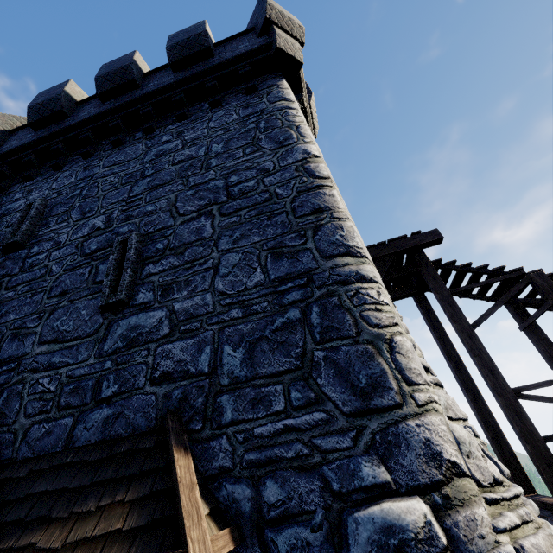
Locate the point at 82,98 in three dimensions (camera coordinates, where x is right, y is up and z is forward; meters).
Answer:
(-6.88, 6.30, 9.80)

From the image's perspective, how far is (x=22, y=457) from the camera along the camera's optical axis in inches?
136

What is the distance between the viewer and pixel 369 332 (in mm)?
3129

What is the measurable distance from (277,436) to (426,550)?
1.39 m

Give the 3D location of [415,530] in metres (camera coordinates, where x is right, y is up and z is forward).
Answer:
(1.05, -1.93, 2.10)

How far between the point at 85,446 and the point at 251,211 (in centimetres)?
395

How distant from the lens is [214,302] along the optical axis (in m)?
3.94

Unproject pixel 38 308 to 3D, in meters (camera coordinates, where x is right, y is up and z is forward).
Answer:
(-4.26, -0.56, 4.95)

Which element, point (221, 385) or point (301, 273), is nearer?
point (221, 385)

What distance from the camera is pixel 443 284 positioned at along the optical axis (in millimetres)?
7680

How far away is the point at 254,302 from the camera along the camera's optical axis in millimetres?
3760

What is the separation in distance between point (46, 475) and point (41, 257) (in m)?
4.44

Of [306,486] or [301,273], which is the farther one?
[301,273]

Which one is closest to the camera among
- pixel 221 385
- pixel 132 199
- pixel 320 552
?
pixel 320 552

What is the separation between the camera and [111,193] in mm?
6465

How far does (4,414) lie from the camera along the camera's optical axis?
389 centimetres

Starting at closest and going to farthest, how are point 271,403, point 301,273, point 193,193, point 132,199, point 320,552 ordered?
point 320,552 → point 271,403 → point 301,273 → point 193,193 → point 132,199

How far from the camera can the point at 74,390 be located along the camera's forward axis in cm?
378

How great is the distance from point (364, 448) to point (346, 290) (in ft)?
5.53

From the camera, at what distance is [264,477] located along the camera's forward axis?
2656 mm

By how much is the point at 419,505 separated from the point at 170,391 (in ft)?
9.00

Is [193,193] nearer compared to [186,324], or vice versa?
[186,324]

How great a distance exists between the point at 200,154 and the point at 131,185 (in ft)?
5.81
